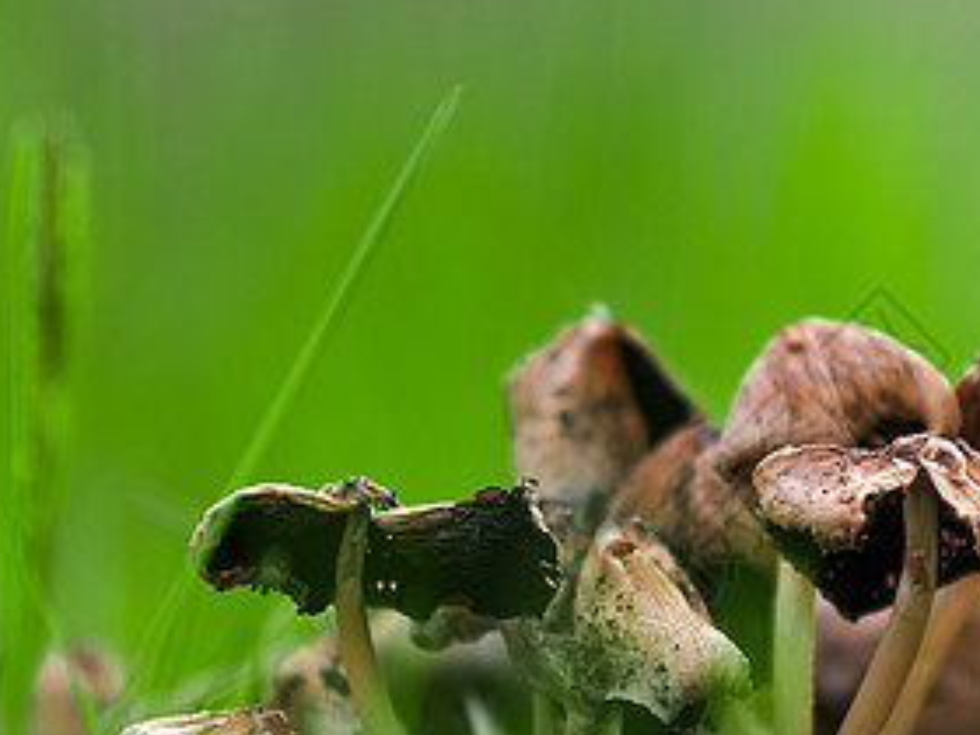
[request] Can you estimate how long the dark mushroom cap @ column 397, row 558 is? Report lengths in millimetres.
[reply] 25
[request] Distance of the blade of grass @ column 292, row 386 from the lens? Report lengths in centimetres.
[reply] 21.0
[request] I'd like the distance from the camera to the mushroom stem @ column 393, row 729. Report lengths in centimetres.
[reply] 20.0
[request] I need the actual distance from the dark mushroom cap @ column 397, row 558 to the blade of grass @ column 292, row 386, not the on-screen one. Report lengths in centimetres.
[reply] 2.0
